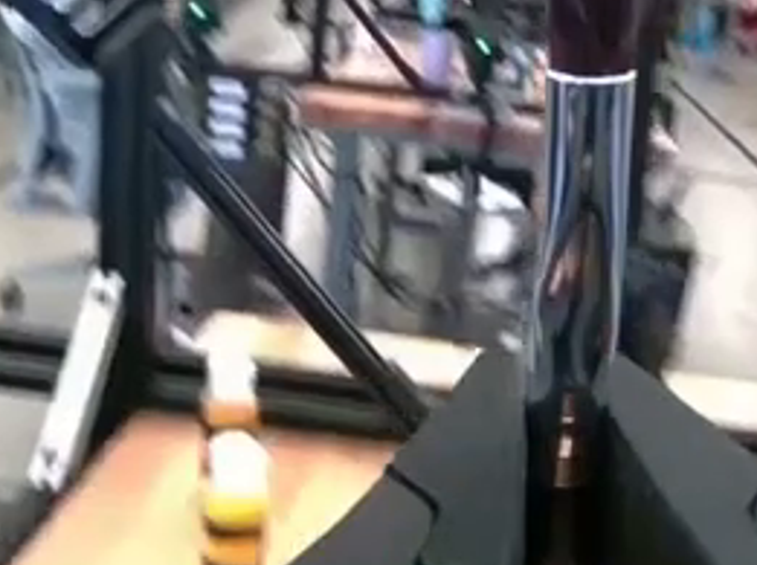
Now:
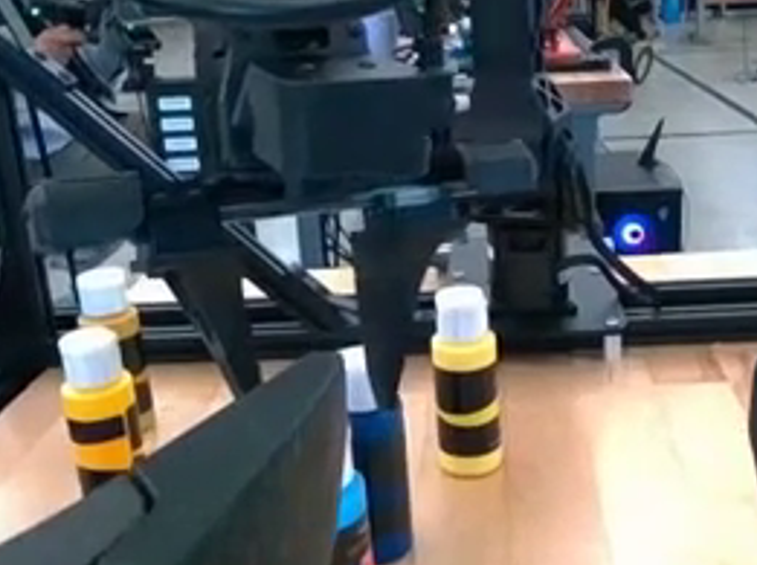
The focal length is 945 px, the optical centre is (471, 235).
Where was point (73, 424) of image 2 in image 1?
[210, 523]
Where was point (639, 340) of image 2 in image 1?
hidden
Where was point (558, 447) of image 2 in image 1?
out of view
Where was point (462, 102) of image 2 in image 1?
hidden
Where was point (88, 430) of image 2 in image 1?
[224, 533]
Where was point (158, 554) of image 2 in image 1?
on the gripper
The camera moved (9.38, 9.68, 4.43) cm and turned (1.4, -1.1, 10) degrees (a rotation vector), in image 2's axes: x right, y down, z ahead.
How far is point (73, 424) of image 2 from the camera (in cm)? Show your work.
Match in image 1: (210, 523)
Lens distortion: small
Corrected for the turn = (210, 523) rotated by (-1.4, 1.1, -10) degrees = (283, 587)
Shift in x = 283 − 73 = 210 px
Pixels from centre = 283 − 471 = -188 px
Depth = (focal length × move right − pixels from centre × move ahead) ÷ shift = (945 × 9.38 − (-188) × 4.43) ÷ 210 = (8864.1 − (-832.84)) ÷ 210 = 9696.94 ÷ 210 = 46.2 cm
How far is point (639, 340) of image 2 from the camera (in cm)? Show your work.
Match in image 1: hidden, so can't triangulate
Estimated depth ≈ 65.1 cm
